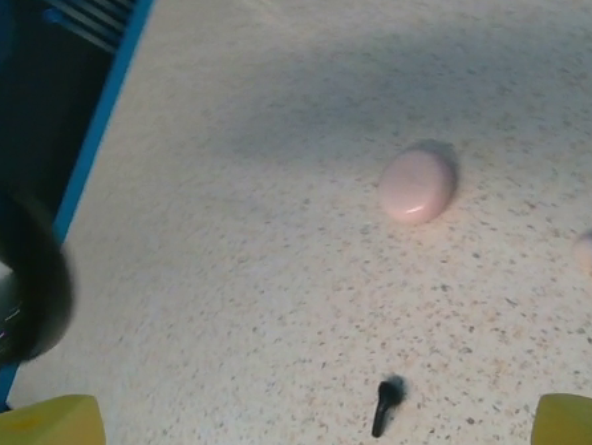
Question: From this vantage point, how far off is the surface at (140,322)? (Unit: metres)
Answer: ~0.498 m

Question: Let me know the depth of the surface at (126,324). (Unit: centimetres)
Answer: ~51.3 cm

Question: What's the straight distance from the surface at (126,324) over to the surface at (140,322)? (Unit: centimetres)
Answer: ~2.3 cm

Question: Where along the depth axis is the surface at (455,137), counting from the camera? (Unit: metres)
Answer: ~0.330 m

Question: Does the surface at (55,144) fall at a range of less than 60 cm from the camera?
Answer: No

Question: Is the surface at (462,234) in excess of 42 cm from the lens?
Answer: No

